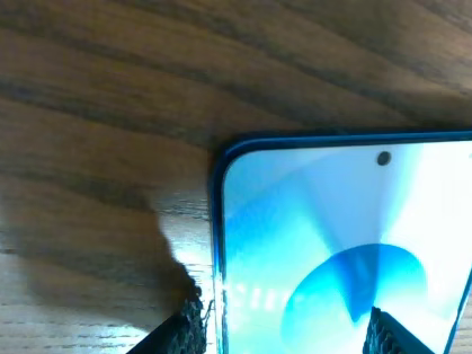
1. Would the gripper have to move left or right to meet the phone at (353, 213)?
I'd say right.
